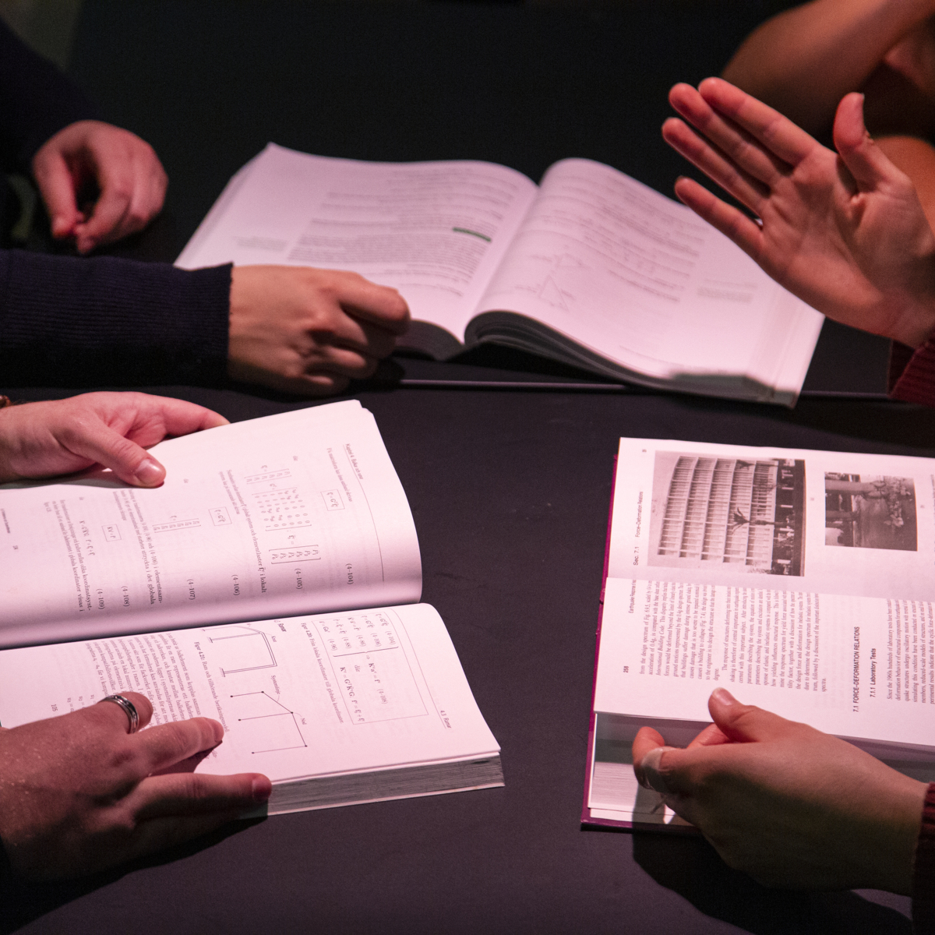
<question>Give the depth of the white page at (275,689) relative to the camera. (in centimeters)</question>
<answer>about 72.7cm</answer>
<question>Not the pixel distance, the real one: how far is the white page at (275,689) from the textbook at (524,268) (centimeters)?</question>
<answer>about 32.4cm</answer>
